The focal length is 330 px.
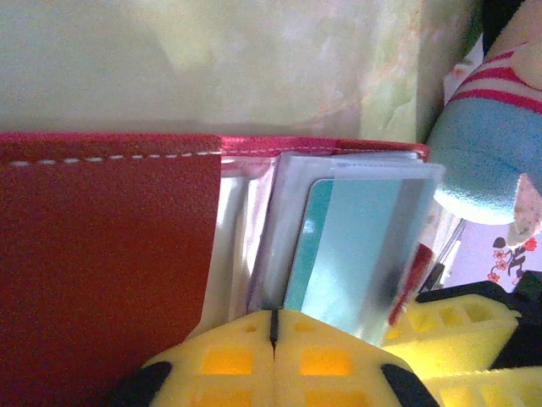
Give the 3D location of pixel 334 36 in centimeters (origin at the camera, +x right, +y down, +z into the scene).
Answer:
(1.6, -4.2, 8.4)

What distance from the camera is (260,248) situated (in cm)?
8.3

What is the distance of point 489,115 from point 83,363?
17.5cm

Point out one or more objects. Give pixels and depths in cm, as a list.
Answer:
- small red folding wallet (102, 253): 5.2 cm

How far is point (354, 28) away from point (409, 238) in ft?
0.217

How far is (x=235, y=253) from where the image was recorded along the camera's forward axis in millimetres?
78

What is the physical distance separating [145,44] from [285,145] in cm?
3.6

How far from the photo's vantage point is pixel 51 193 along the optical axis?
0.143 feet

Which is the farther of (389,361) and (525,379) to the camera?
(525,379)

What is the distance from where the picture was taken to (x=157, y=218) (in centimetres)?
5.8

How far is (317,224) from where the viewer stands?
3.29 inches

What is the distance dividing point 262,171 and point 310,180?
11 mm

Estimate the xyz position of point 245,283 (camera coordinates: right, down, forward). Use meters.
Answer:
(-0.007, 0.021, 0.085)

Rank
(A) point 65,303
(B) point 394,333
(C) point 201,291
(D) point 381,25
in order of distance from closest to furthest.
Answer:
(A) point 65,303
(C) point 201,291
(D) point 381,25
(B) point 394,333

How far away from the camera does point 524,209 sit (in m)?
0.144

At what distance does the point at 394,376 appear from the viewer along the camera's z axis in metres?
0.059

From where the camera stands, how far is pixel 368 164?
8.4 cm

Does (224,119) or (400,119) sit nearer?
(224,119)
